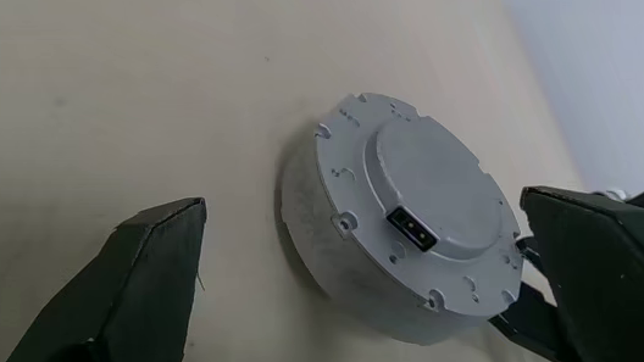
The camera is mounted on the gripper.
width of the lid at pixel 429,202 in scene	7.8 centimeters
